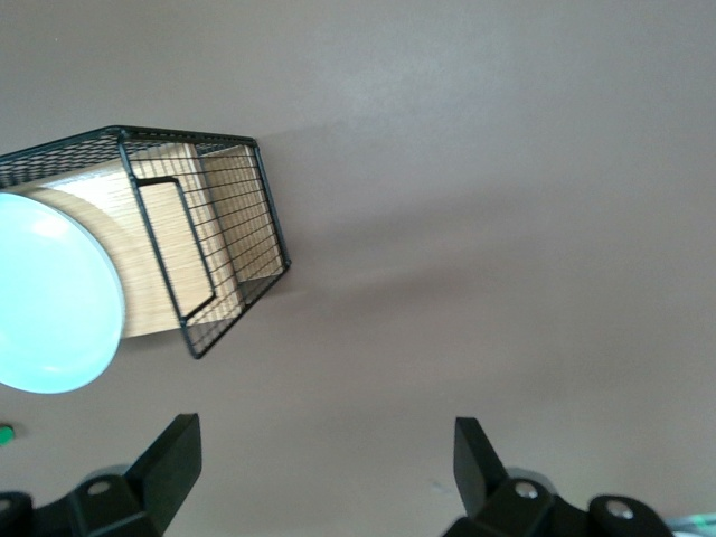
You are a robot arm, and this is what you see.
The approach depth from the fingertips to the pale blue plate seen at (45, 297) is about 0.24 m.
The lateral move that lines the hand up with the pale blue plate seen at (45, 297) is 0.28 m to the left.
